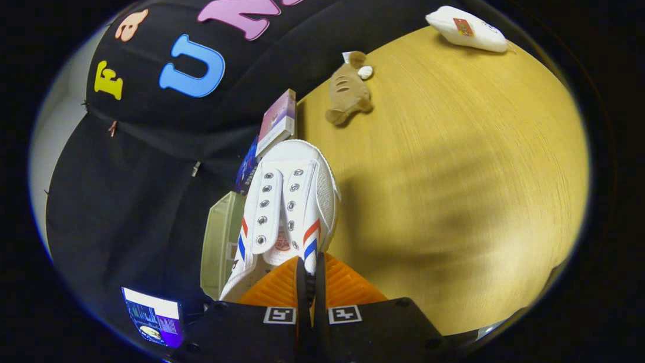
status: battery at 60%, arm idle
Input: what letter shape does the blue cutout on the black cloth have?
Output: it's shaped like the letter u.
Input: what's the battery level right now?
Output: 60%
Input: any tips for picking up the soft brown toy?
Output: squeeze gently around its middle
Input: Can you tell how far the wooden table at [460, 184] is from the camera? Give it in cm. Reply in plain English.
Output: The estimated depth of the wooden table at [460, 184] from the camera is 21.6 centimetres.
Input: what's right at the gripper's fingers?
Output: a white sneaker with red and blue stripes is at the gripper's fingers.
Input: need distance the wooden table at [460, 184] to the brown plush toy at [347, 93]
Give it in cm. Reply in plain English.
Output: Straight-line distance, the wooden table at [460, 184] to the brown plush toy at [347, 93]: 31.8 centimetres.
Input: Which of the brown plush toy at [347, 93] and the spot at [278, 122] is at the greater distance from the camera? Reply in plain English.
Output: Seen from the camera, of the brown plush toy at [347, 93] and the spot at [278, 122] the further one is the spot at [278, 122].
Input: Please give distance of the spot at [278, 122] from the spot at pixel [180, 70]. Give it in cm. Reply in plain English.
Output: A straight line from the spot at [278, 122] to the spot at pixel [180, 70] would be 63.1 centimetres long.
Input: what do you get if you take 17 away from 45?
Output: 45 minus 17 is 28.
